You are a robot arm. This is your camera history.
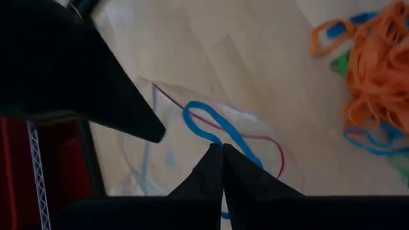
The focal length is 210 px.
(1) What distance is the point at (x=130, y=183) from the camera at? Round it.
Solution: 40 centimetres
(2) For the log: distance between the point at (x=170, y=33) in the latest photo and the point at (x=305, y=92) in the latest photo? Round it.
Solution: 24 centimetres
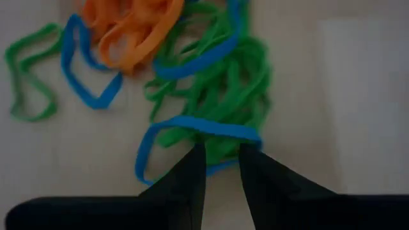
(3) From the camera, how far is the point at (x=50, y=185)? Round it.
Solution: 13 centimetres
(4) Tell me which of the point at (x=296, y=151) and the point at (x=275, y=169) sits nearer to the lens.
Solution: the point at (x=275, y=169)
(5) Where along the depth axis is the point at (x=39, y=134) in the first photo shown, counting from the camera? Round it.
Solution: 105 centimetres
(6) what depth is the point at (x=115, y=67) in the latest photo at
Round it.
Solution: 13 centimetres
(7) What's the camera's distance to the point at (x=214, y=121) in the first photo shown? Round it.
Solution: 30 centimetres
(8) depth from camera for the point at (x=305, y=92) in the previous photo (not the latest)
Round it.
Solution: 24 centimetres
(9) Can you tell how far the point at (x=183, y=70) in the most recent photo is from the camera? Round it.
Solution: 12 centimetres
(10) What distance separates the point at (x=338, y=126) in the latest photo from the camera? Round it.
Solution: 13 centimetres
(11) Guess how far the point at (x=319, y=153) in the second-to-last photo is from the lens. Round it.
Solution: 23 centimetres
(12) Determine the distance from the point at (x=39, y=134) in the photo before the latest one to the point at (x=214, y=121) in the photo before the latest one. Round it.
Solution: 116 centimetres
